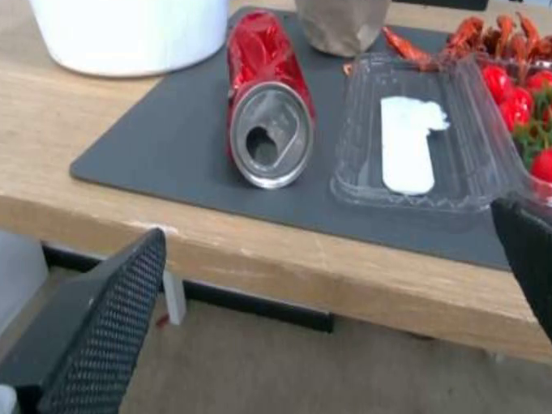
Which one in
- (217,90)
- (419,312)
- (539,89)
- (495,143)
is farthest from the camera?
(217,90)

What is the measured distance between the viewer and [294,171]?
0.261m

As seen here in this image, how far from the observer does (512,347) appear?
0.199m

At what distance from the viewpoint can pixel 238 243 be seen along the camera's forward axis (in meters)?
0.229

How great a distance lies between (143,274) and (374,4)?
0.352 m

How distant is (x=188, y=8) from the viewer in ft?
1.221

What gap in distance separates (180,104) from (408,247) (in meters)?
0.220

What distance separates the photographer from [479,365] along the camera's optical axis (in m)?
1.100

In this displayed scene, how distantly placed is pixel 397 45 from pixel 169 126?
0.831 ft

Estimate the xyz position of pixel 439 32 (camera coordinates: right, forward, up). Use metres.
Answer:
(0.225, 0.527, 0.181)

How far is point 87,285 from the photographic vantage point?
0.302ft

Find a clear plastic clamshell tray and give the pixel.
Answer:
[412,131]

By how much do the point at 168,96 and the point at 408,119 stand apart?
0.697 ft

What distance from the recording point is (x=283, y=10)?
0.578 meters

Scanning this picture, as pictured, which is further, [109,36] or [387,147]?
[109,36]

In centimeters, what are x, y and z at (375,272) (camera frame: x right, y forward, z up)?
(5.4, 21.4, -2.7)

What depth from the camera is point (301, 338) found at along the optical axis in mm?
1151

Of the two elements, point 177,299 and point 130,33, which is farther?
point 177,299
